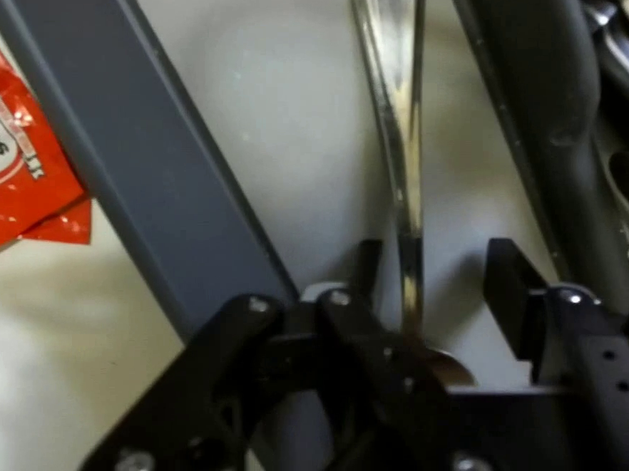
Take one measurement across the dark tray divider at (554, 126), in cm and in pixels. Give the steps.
Actual size ≈ 2.9 cm
Opposite edges: (508, 144), (597, 110)
Apparent size = √((597 - 508)² + (144 - 110)²) = 95 px
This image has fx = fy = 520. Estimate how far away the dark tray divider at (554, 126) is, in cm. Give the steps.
Depth = focal length × actual size / apparent size = 520 × 2.9 / 95 = 15.9 cm
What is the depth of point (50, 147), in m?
0.163
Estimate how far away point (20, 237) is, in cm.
17.1
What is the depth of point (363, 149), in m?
0.163
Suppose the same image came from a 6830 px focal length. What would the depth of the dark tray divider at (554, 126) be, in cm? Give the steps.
Depth = focal length × actual size / apparent size = 6830 × 2.9 / 95 = 208.5 cm
